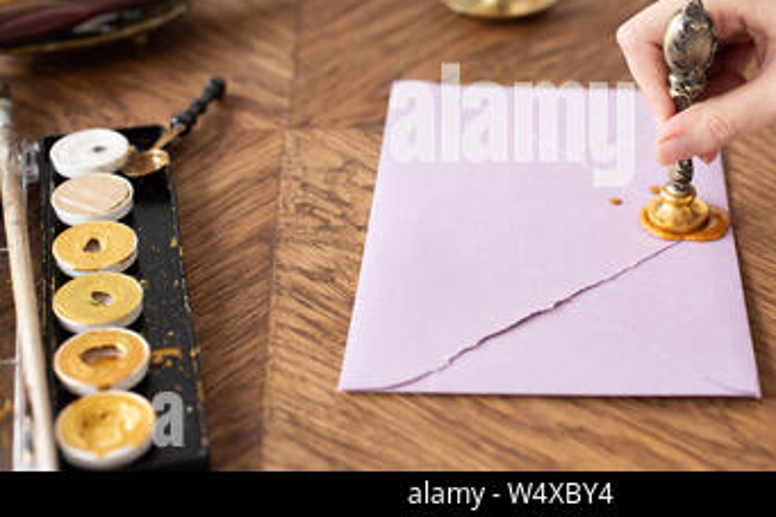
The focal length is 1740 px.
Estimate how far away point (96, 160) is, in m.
0.653
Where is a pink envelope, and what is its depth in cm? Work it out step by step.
Position in the image: (535, 256)
Edges: (376, 197), (749, 333)
Apparent size = sqrt((749 - 376)**2 + (333 - 197)**2) = 397 px
Real size ~ 14.3 cm
Depth = focal length * real size / apparent size = 1740 * 14.3 / 397 = 62.7 cm
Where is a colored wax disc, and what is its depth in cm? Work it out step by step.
Position in the image: (105, 429)
Edges: (58, 442), (155, 415)
Apparent size = sqrt((155 - 58)**2 + (442 - 415)**2) = 101 px
Real size ~ 3.2 cm
Depth = focal length * real size / apparent size = 1740 * 3.2 / 101 = 55.1 cm
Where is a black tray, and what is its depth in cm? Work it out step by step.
Position in the image: (153, 317)
Edges: (121, 130), (180, 468)
Apparent size = sqrt((180 - 121)**2 + (468 - 130)**2) = 343 px
Real size ~ 11.8 cm
Depth = focal length * real size / apparent size = 1740 * 11.8 / 343 = 59.9 cm
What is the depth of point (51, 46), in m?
0.722
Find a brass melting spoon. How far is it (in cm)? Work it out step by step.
Position in the image: (171, 133)
Edges: (128, 176), (224, 83)
Apparent size = sqrt((224 - 128)**2 + (176 - 83)**2) = 134 px
Real size ~ 5.1 cm
Depth = focal length * real size / apparent size = 1740 * 5.1 / 134 = 66.2 cm
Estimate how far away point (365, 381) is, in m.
0.579
